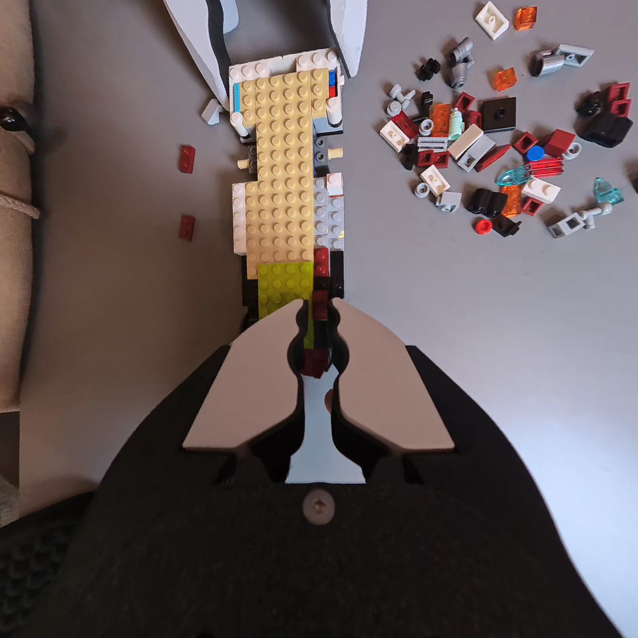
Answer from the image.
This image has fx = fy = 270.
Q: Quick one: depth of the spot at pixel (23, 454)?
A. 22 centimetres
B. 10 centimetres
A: A. 22 centimetres
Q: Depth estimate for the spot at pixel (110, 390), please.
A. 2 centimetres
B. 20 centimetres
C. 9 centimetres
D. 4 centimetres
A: B. 20 centimetres
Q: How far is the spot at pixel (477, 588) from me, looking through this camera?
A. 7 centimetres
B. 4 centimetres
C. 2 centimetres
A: B. 4 centimetres
